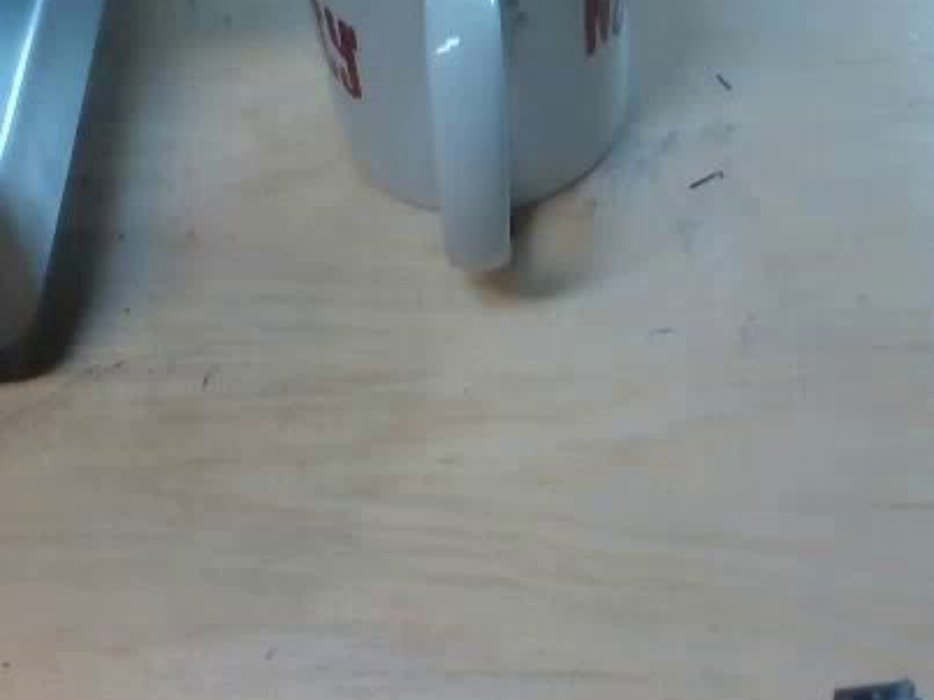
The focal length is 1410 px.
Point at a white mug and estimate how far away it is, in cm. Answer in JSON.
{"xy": [480, 35], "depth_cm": 29.7}
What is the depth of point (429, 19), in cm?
30.1
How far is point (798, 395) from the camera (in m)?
0.332
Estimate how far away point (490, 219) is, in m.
0.324
